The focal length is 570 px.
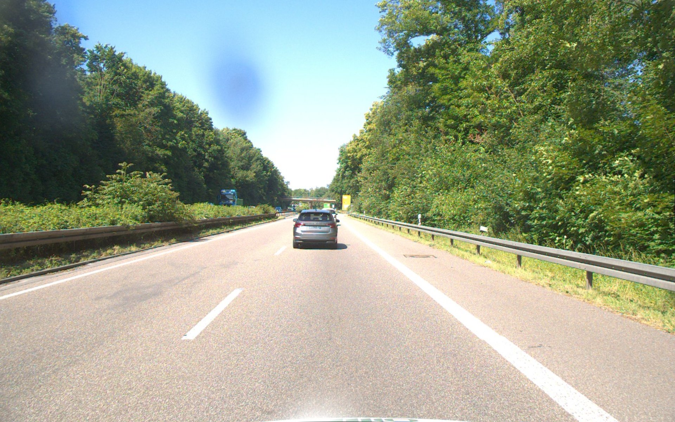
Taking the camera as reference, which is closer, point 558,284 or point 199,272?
point 558,284

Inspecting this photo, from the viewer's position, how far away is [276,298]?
385 inches

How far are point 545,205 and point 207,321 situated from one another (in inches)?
454

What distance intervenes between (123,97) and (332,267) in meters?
55.0

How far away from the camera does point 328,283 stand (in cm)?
1165

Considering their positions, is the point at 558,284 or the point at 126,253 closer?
the point at 558,284

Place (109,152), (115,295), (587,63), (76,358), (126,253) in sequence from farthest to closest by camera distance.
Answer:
1. (109,152)
2. (126,253)
3. (587,63)
4. (115,295)
5. (76,358)

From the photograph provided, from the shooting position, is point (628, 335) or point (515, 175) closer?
point (628, 335)

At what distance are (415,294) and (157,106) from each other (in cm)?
7276

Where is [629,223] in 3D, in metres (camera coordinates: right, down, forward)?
(6.31, 0.34, 12.51)

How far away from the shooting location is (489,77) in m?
25.7

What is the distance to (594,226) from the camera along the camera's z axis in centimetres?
1436

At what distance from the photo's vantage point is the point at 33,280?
11.7m

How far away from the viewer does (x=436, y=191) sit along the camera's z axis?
112 ft

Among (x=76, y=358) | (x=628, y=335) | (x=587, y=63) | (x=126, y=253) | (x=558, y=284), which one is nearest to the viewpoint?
(x=76, y=358)

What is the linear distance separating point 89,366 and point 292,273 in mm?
8083

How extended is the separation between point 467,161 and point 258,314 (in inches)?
1049

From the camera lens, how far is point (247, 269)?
1409 cm

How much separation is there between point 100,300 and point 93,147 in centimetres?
5619

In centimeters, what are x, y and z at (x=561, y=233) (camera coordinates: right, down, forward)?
(627, 71, 1626)

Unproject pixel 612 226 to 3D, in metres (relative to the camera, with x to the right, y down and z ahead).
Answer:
(6.75, 0.46, 14.21)

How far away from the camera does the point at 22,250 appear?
1332 cm

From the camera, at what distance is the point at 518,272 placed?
13821 mm
